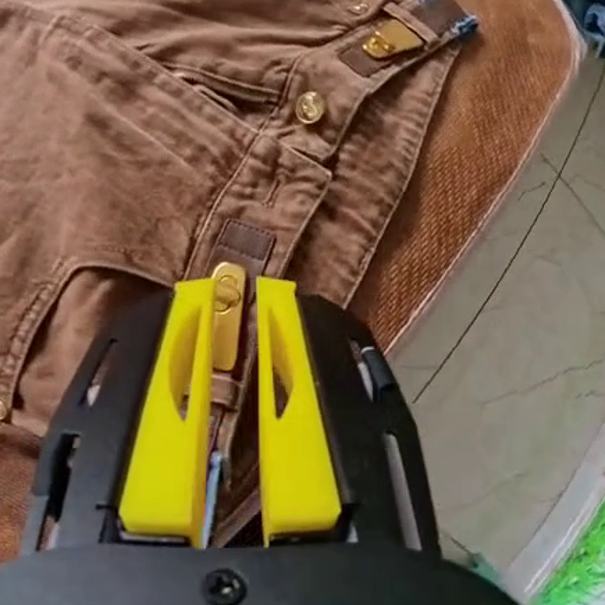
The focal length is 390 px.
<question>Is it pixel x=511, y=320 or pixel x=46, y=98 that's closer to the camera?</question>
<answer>Pixel x=46, y=98.</answer>
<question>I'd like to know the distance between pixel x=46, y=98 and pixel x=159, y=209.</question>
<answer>13.9 cm.</answer>
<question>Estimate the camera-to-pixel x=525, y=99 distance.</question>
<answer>38.2 cm.</answer>
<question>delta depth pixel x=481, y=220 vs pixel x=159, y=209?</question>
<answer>9.7 cm.</answer>
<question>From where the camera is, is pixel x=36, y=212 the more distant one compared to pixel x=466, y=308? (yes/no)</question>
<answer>No.</answer>
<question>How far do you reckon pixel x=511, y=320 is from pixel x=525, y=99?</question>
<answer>79.1 cm.</answer>
